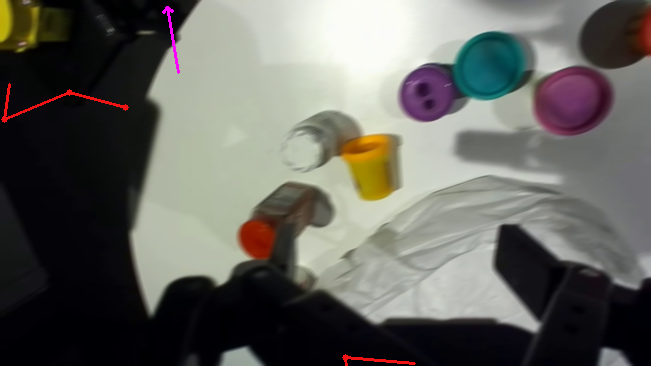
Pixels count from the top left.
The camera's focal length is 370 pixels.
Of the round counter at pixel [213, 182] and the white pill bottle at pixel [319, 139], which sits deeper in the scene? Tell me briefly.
the round counter

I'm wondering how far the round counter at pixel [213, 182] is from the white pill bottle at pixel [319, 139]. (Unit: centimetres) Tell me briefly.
Looks like 22.2 centimeters.

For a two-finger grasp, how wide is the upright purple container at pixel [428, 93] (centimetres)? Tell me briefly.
Best guess: 4.6 centimeters.

